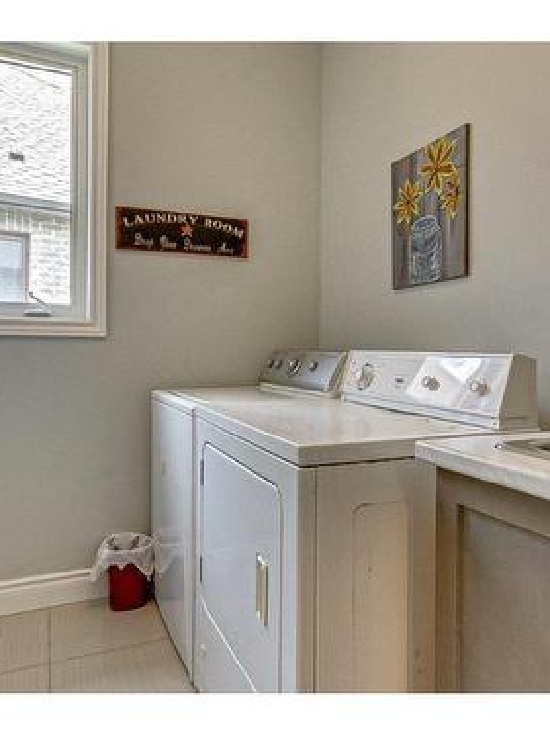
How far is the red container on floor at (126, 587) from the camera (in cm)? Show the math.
Edges: (128, 563), (128, 610)
Actual size ≈ 20.8 cm
Size in the image = 610 - 563 = 47 px
Focal length ≈ 480 px
Depth = focal length · actual size / size in the image = 480 · 20.8 / 47 = 212.4 cm
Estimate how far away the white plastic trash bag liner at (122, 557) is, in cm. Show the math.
Edges: (93, 560), (155, 560)
Actual size ≈ 27.4 cm
Size in the image = 155 - 93 = 62 px
Depth = focal length · actual size / size in the image = 480 · 27.4 / 62 = 212.1 cm
